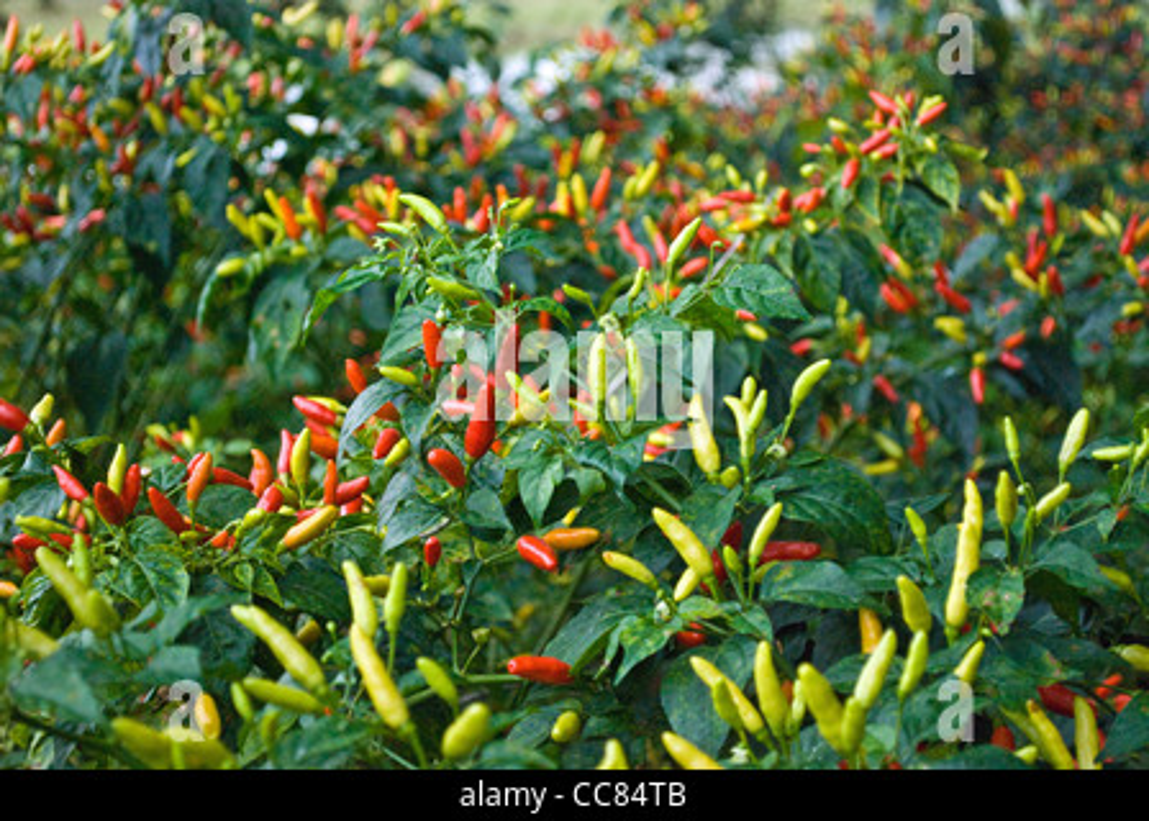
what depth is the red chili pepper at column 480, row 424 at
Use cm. Approximately 59.4 cm.
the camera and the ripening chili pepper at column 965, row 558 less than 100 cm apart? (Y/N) Y.
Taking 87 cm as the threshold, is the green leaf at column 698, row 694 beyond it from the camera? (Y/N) N.
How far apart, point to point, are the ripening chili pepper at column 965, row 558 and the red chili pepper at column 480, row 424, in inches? Approximately 7.2 in.
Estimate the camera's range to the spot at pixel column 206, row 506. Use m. Approximately 0.630 m.
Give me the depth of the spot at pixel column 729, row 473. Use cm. Approximately 60.4 cm.
